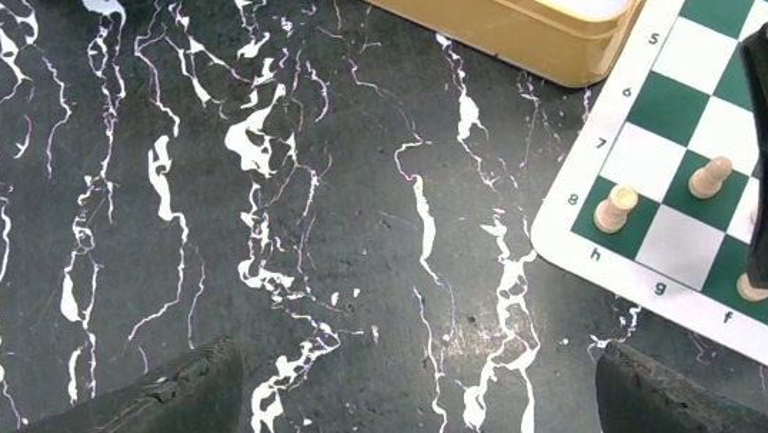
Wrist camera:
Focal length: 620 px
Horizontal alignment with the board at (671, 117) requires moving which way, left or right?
Right

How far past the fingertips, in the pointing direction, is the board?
21.0 centimetres

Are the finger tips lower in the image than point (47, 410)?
No

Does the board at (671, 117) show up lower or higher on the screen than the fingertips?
Higher

